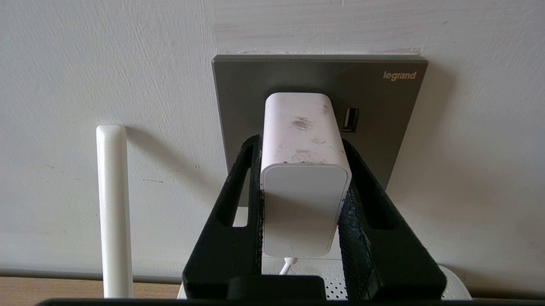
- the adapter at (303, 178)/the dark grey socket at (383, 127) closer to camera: the adapter
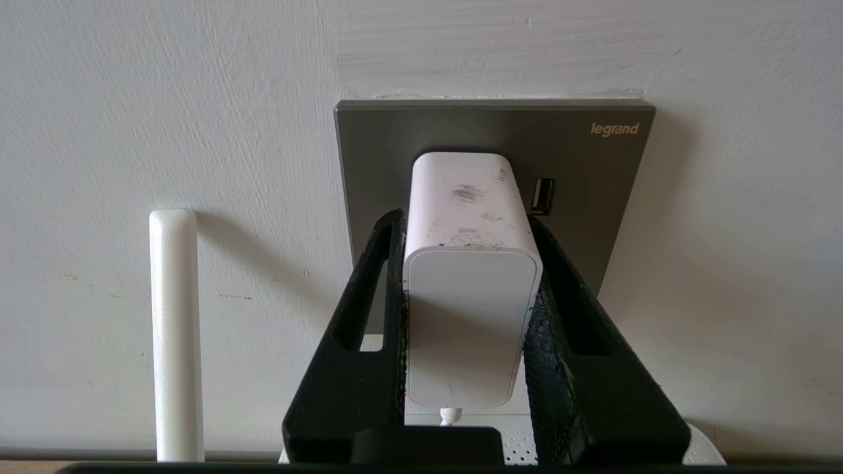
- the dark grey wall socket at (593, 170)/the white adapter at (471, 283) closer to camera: the white adapter
